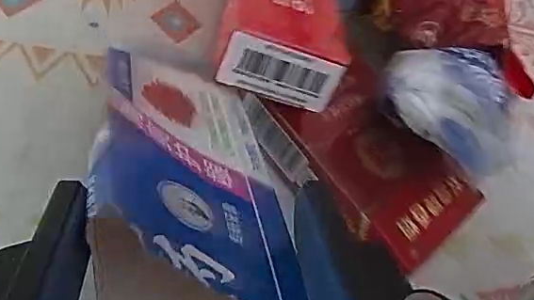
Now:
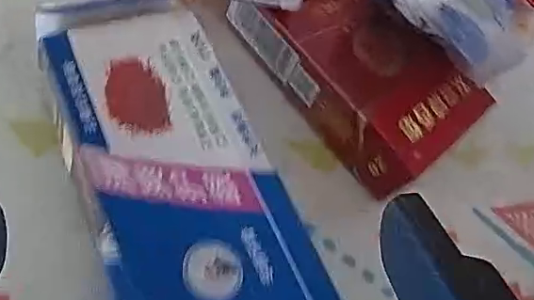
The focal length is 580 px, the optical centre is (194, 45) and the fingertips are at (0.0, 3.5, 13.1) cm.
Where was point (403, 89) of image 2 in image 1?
[402, 190]
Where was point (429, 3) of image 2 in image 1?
[433, 116]
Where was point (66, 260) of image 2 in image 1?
out of view
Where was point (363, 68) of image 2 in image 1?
[365, 170]
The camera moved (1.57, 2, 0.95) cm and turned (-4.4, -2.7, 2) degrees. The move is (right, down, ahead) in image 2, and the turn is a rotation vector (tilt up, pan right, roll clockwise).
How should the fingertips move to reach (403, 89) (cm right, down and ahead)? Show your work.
Match in image 1: (402, 190)
Lens distortion: too large to triangulate
Depth by eye ≈ 18.2 cm
Right of the camera ≈ 6.9 cm
Down from the camera ≈ 1.5 cm
Offset = (right, down, depth) - fingertips = (6.9, 1.5, 18.2) - (0.0, 3.5, 13.1) = (6.9, -2.0, 5.1) cm
Is that point where the fingertips would close? no
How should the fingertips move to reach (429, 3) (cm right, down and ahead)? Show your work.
Match in image 1: (433, 116)
Lens distortion: too large to triangulate
Depth by eye ≈ 16.5 cm
Right of the camera ≈ 7.1 cm
Down from the camera ≈ -1.3 cm
Offset = (right, down, depth) - fingertips = (7.1, -1.3, 16.5) - (0.0, 3.5, 13.1) = (7.1, -4.8, 3.4) cm
Is that point where the fingertips would close? no
